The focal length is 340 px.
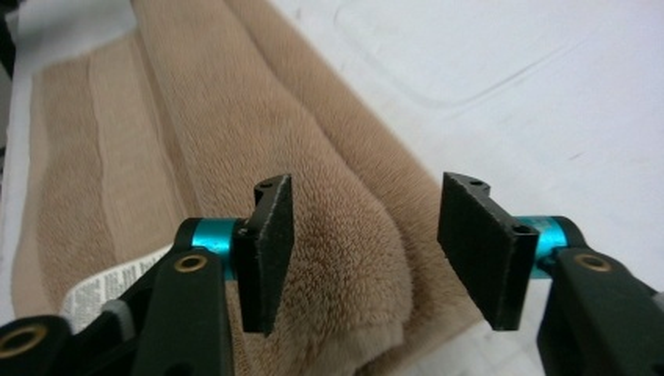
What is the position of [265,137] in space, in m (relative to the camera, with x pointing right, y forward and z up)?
(-0.035, 0.181, 0.028)

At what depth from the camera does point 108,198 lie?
0.703ft

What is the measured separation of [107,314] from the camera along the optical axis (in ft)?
0.205

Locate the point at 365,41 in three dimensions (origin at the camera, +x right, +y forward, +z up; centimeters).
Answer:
(2.5, 23.8, 10.3)

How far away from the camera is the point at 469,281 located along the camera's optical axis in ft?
0.284

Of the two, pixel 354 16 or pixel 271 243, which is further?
pixel 354 16

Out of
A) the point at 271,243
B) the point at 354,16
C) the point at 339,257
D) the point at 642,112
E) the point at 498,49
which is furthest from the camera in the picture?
the point at 354,16

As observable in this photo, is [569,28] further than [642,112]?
Yes

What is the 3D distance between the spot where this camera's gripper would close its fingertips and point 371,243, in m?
0.022

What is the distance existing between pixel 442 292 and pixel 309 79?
5.69 inches

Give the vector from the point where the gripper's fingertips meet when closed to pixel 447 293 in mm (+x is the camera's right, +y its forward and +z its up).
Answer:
(34, 13, -30)

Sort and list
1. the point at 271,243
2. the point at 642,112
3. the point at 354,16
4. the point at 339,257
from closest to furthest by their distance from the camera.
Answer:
the point at 271,243
the point at 339,257
the point at 642,112
the point at 354,16

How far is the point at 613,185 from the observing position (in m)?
0.156

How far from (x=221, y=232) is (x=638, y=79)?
22.8 cm

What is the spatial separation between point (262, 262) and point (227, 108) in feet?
0.479

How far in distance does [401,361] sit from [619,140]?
15.3 cm

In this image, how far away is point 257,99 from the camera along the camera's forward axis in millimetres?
197

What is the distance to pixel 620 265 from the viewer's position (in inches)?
2.57

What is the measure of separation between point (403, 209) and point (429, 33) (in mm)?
136

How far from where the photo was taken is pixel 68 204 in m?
0.219

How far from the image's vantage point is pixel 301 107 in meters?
0.193

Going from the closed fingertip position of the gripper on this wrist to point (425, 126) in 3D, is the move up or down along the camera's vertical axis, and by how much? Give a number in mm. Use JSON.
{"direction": "up", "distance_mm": 43}

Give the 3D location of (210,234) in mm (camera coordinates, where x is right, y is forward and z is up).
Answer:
(-28, 78, -10)

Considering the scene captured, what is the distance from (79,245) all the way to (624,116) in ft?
1.011

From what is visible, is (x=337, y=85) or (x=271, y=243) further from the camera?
(x=337, y=85)

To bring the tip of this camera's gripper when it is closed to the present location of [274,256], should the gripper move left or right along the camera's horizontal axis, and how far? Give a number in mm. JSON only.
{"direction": "left", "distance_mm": 22}

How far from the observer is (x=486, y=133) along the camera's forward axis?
0.180 m
